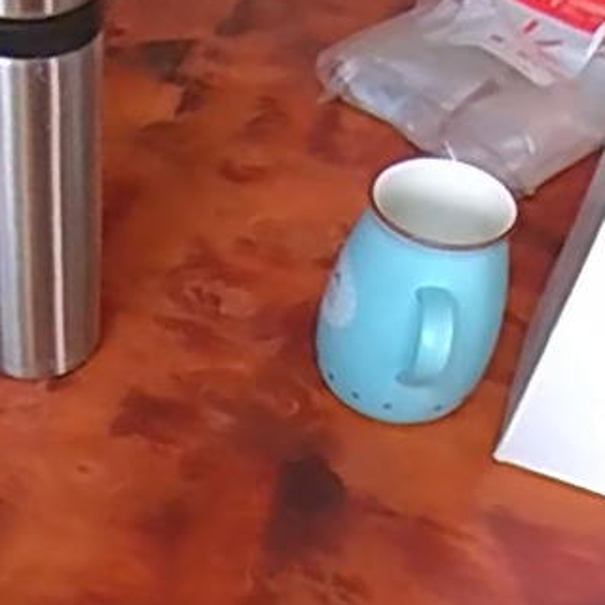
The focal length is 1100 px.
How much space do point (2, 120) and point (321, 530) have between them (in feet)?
0.756

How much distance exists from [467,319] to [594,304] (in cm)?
5.5

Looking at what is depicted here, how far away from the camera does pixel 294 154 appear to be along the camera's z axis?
0.717m

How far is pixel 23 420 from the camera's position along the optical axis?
523 mm

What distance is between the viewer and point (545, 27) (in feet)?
2.595

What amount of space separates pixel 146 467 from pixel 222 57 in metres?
0.368

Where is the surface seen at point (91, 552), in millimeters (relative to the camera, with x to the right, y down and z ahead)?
(-93, 111, 476)

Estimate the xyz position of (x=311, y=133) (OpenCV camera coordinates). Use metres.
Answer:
(0.004, -0.108, 0.730)

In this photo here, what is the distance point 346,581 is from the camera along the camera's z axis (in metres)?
0.488

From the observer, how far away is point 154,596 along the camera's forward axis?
46.6 cm

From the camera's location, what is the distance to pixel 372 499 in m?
0.522

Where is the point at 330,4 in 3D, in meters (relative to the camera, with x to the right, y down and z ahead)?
(0.018, -0.217, 0.840)

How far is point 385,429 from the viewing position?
21.81 inches

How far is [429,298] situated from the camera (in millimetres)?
499

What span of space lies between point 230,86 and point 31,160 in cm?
31.6

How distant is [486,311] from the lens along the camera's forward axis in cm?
51.8

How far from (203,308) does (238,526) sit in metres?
0.141
